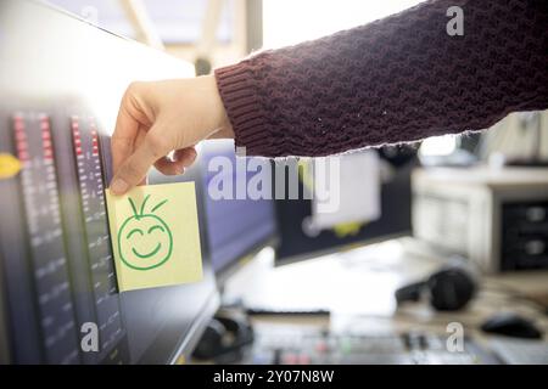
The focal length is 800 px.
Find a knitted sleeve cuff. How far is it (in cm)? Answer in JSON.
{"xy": [245, 108], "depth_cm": 72.3}
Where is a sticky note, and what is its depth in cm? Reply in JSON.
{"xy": [155, 236], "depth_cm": 70.4}
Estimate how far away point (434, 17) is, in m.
0.748
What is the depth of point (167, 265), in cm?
71.0
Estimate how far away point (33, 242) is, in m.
0.611
